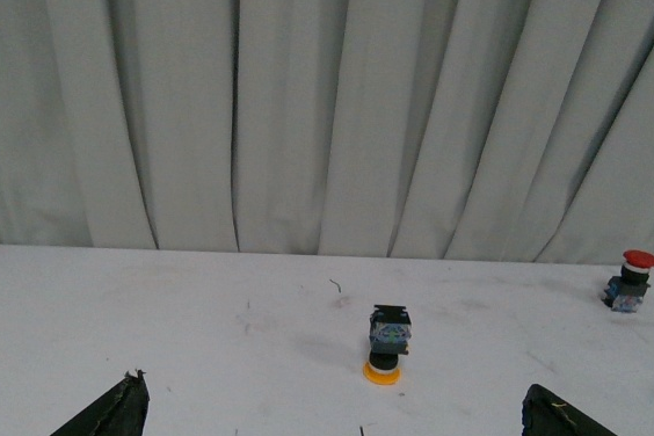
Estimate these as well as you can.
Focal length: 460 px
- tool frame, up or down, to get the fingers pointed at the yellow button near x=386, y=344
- Go down.
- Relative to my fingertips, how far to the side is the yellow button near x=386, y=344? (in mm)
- I'd say 87 mm right.
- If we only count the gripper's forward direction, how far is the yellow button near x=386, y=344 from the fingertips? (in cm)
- Still 27.8 cm.
